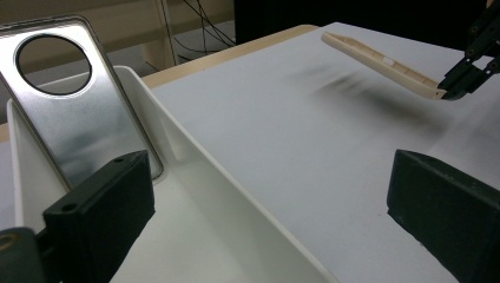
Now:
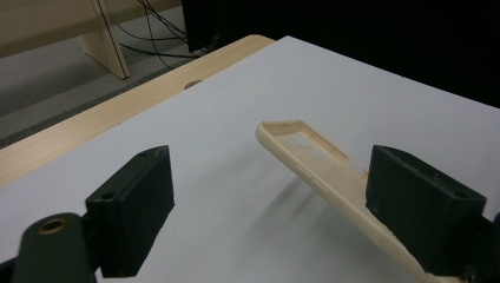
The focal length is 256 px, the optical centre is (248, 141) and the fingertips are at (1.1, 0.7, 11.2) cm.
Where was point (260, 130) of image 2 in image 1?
[325, 35]
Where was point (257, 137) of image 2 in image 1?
[323, 40]
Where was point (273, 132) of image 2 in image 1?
[336, 39]
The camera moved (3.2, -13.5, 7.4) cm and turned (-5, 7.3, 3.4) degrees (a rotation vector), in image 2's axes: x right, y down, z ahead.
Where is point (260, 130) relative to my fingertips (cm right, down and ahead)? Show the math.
Match in image 1: (325, 35)
Lens distortion: small
Corrected for the turn = (325, 35) rotated by (5, -7.3, -3.4) degrees = (286, 8)
Disparity in y = 8 − 130 = -122 px
Pixels from centre = 8 − 141 = -133 px
Depth = (focal length × move down − pixels from centre × move ahead) ÷ disparity = (256 × (-13.5) − (-133) × 7.4) ÷ (-122) = (-3456 − (-984.2)) ÷ (-122) = -2471.8 ÷ (-122) = 20.3 cm
Right of the camera = (x − centre x) × depth ÷ focal length = (260 − 248) × 20.3 ÷ 256 = 1.0 cm
Down from the camera = (y − centre y) × depth ÷ focal length = (130 − 141) × 20.3 ÷ 256 = -0.9 cm
Offset = (right, down, depth) − fingertips = (1.0, -0.9, 20.3) − (1.1, 0.7, 11.2) = (-0.1, -1.6, 9.1) cm
Is that point where the fingertips would close? no
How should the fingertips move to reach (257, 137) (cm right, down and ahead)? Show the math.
Match in image 1: (323, 40)
Lens distortion: small
Corrected for the turn = (323, 40) rotated by (5, -7.3, -3.4) degrees = (284, 13)
Disparity in y = 13 − 137 = -124 px
Pixels from centre = 13 − 141 = -128 px
Depth = (focal length × move down − pixels from centre × move ahead) ÷ disparity = (256 × (-13.5) − (-128) × 7.4) ÷ (-124) = (-3456 − (-947.2)) ÷ (-124) = -2508.8 ÷ (-124) = 20.2 cm
Right of the camera = (x − centre x) × depth ÷ focal length = (257 − 248) × 20.2 ÷ 256 = 0.7 cm
Down from the camera = (y − centre y) × depth ÷ focal length = (137 − 141) × 20.2 ÷ 256 = -0.3 cm
Offset = (right, down, depth) − fingertips = (0.7, -0.3, 20.2) − (1.1, 0.7, 11.2) = (-0.4, -1.0, 9.0) cm
Is that point where the fingertips would close? no
